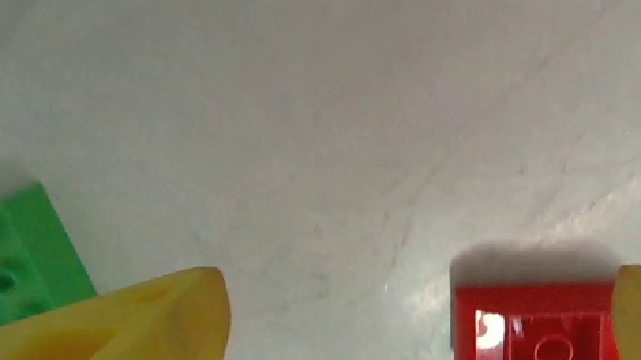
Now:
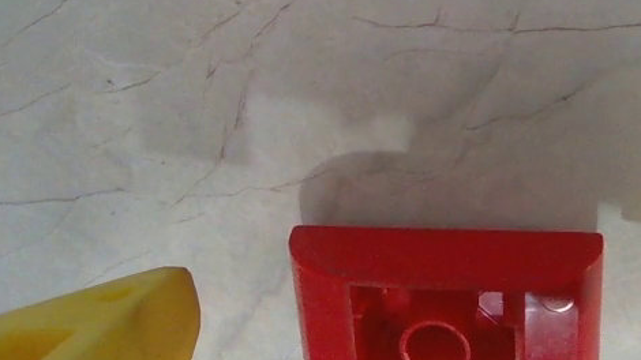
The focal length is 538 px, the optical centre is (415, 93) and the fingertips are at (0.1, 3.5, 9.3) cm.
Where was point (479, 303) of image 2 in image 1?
[578, 322]
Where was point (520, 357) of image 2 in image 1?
[601, 351]
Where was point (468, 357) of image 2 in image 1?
[571, 355]
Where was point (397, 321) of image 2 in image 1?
[530, 339]
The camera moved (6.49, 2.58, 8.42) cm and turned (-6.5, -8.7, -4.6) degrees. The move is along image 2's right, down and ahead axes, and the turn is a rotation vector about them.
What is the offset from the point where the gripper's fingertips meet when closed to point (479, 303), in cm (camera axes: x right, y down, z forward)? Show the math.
In image 1: (578, 322)
Lens distortion: small
With the camera's turn undone = (578, 322) rotated by (6.5, 8.7, 4.6) degrees = (646, 279)
Parallax in x = 646 - 479 = 167 px
Pixels from centre = 646 - 415 = 231 px
Depth = (focal length * move right - pixels from centre * move ahead) / parallax = (538 * 6.49 - 231 * 8.42) / 167 = (3491.62 - 1945.02) / 167 = 1546.6 / 167 = 9.3 cm
Right of the camera = (x - centre x) * depth / focal length = (479 - 415) * 9.3 / 538 = 1.1 cm
Down from the camera = (y - centre y) * depth / focal length = (303 - 93) * 9.3 / 538 = 3.6 cm
Offset = (right, down, depth) - fingertips = (1.1, 3.6, 9.3) - (0.1, 3.5, 9.3) = (1.0, 0.1, 0.0) cm
Would the fingertips close on that exact spot? yes
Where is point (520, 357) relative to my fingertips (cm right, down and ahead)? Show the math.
In image 1: (601, 351)
Lens distortion: small
With the camera's turn undone = (601, 351) rotated by (6.5, 8.7, 4.6) degrees = (666, 310)
Parallax in x = 666 - 520 = 146 px
Pixels from centre = 666 - 415 = 251 px
Depth = (focal length * move right - pixels from centre * move ahead) / parallax = (538 * 6.49 - 251 * 8.42) / 146 = (3491.62 - 2113.42) / 146 = 1378.2 / 146 = 9.4 cm
Right of the camera = (x - centre x) * depth / focal length = (520 - 415) * 9.4 / 538 = 1.8 cm
Down from the camera = (y - centre y) * depth / focal length = (357 - 93) * 9.4 / 538 = 4.6 cm
Offset = (right, down, depth) - fingertips = (1.8, 4.6, 9.4) - (0.1, 3.5, 9.3) = (1.7, 1.1, 0.1) cm
Would the fingertips close on that exact spot? maybe
